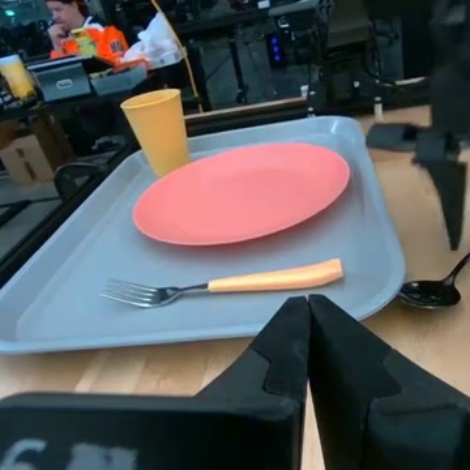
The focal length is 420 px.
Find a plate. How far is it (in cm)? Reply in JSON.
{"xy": [253, 189], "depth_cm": 49.9}
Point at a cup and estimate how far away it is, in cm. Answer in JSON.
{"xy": [152, 110], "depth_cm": 53.7}
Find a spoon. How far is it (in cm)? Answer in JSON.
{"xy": [424, 294], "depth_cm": 29.5}
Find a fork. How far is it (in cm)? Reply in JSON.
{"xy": [317, 274], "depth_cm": 32.7}
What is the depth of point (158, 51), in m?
2.11
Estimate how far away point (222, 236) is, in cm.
41.0
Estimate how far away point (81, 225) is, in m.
0.48
